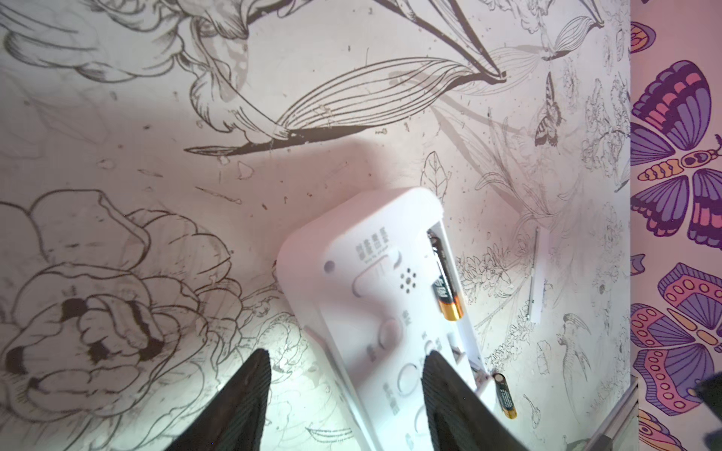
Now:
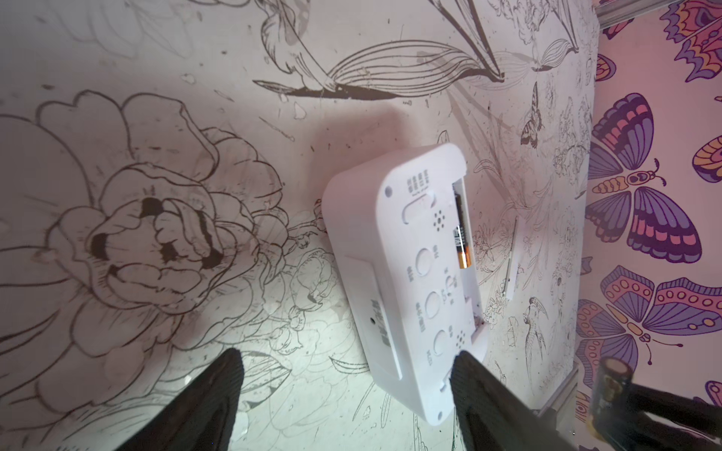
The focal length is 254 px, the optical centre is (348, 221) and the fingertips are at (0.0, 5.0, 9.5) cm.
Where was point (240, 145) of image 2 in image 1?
[174, 221]
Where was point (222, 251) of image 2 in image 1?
[163, 338]
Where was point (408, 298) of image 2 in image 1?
[371, 381]
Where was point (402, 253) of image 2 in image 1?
[357, 332]
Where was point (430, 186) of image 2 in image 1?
[391, 244]
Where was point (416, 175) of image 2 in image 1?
[369, 238]
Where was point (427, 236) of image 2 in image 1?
[392, 304]
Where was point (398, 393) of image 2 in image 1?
out of view
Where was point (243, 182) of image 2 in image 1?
[181, 260]
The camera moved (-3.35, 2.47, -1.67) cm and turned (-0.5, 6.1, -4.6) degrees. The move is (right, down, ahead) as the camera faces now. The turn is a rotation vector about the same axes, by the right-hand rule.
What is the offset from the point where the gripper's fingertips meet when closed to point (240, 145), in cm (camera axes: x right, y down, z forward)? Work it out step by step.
In image 1: (174, 221)
Lens distortion: small
With the camera's turn undone = (174, 221) rotated by (0.5, -6.1, 4.6) degrees = (132, 202)
Shift in x = 132 - 240 = -108 px
Pixels from centre = 132 - 348 = -216 px
Depth = (focal length · move right - pixels from centre · move ahead) / shift = (254 · (-3.35) - (-216) · (-1.67)) / (-108) = (-850.9 - 360.72) / (-108) = -1211.62 / (-108) = 11.2 cm
Right of the camera ≈ -4.8 cm
Down from the camera ≈ -3.2 cm
Offset = (right, down, depth) - fingertips = (-4.8, -3.2, 11.2) - (0.0, 5.0, 9.5) = (-4.8, -8.2, 1.7) cm
Between the fingers? no
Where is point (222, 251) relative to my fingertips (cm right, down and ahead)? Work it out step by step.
In image 1: (163, 338)
Lens distortion: small
With the camera's turn undone = (163, 338) rotated by (0.5, -6.1, 4.6) degrees = (109, 328)
Shift in x = 109 - 222 = -113 px
Pixels from centre = 109 - 348 = -239 px
Depth = (focal length · move right - pixels from centre · move ahead) / shift = (254 · (-3.35) - (-239) · (-1.67)) / (-113) = (-850.9 - 399.13) / (-113) = -1250.03 / (-113) = 11.1 cm
Right of the camera = (x - centre x) · depth / focal length = (222 - 348) · 11.1 / 254 = -5.5 cm
Down from the camera = (y - centre y) · depth / focal length = (251 - 221) · 11.1 / 254 = 1.3 cm
Offset = (right, down, depth) - fingertips = (-5.5, 1.3, 11.1) - (0.0, 5.0, 9.5) = (-5.5, -3.7, 1.6) cm
Between the fingers? no
